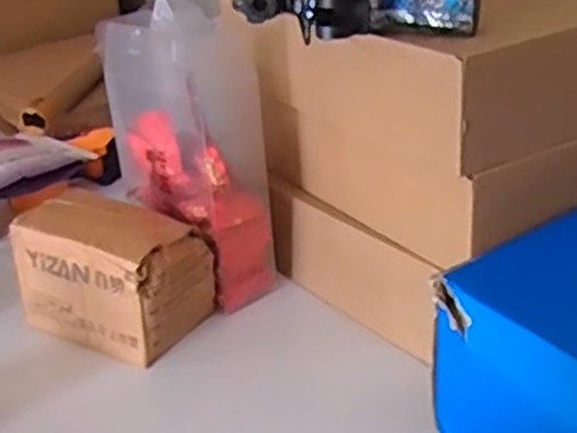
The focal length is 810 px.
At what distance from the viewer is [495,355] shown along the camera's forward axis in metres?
0.464

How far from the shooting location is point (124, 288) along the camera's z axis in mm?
615

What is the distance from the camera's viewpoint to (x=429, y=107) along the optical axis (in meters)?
0.524

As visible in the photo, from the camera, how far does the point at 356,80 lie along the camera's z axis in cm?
59.8

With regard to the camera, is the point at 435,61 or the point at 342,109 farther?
the point at 342,109

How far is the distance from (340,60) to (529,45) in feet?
0.456

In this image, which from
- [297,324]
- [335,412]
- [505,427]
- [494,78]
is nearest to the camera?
[505,427]

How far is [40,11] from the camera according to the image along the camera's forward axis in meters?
1.453

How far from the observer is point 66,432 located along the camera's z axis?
556 mm

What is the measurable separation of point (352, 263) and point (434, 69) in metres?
0.235

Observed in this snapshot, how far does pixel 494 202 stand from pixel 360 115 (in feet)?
0.398

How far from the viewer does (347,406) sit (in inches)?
23.10

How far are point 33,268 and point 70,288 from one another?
4.2cm

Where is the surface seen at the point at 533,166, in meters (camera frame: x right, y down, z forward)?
(0.164, -0.034, 0.560)

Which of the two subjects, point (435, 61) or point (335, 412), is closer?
point (435, 61)

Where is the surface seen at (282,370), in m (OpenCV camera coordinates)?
(-0.005, 0.117, 0.622)

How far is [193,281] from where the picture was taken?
651 millimetres

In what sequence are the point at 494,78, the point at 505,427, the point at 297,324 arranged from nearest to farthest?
the point at 505,427 < the point at 494,78 < the point at 297,324

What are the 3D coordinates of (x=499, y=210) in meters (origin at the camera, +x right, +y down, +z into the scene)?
(0.142, -0.004, 0.563)

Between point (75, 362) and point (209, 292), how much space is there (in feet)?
0.404

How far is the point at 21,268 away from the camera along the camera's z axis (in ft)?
2.227

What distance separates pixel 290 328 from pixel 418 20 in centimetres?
27.3

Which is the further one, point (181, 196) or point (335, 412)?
point (181, 196)
